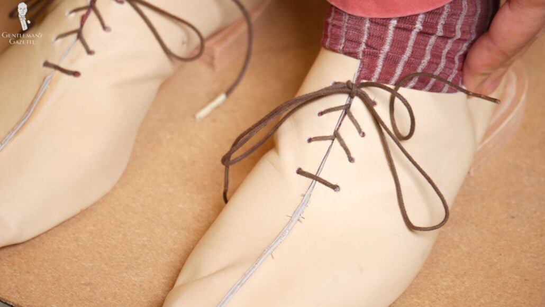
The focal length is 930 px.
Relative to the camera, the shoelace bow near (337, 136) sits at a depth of 22.8 inches.
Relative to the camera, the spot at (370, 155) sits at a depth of 22.9 inches.
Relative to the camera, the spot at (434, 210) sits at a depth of 23.4 inches.
